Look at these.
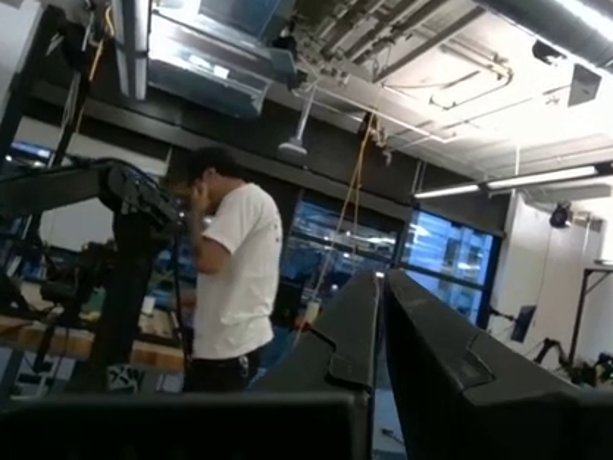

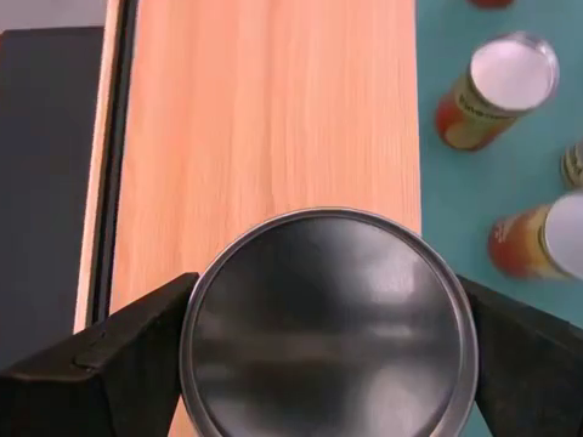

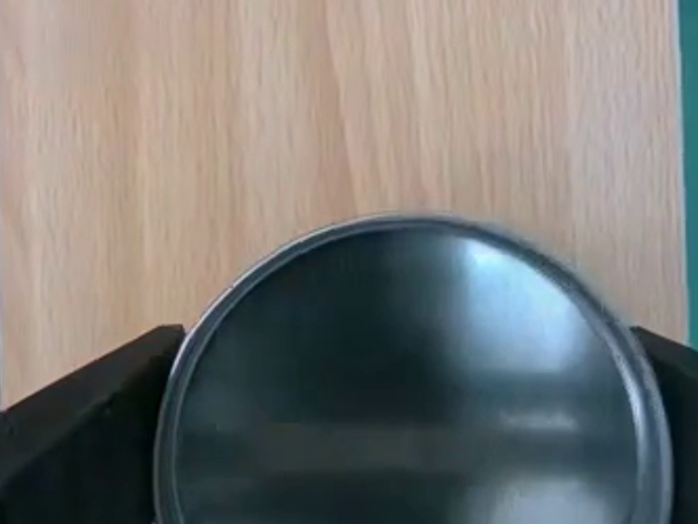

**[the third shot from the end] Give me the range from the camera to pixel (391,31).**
Maybe 3.05 meters.

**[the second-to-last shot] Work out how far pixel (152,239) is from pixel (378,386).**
The distance is about 0.20 meters.

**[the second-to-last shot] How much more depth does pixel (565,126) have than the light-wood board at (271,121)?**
0.13 meters.

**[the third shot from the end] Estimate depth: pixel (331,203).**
The camera is 4.68 meters from pixel (331,203).

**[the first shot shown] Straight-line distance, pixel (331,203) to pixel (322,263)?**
Approximately 0.59 meters.

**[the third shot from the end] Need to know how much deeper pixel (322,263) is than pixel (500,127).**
Roughly 0.73 meters farther from the camera.

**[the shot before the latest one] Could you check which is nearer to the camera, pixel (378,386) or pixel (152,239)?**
Pixel (378,386) is the nearer one.

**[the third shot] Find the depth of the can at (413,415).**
It's roughly 0.09 meters from the lens.

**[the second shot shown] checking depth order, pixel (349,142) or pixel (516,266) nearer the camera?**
Looks like pixel (349,142).

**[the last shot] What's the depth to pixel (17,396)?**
I'd estimate 0.20 meters.

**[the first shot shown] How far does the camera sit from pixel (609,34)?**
I'd estimate 2.13 meters.

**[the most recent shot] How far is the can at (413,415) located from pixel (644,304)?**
Best guess: 0.11 meters.

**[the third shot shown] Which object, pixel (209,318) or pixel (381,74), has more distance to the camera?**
Pixel (381,74) is the farther one.

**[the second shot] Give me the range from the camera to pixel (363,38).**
0.27 meters.

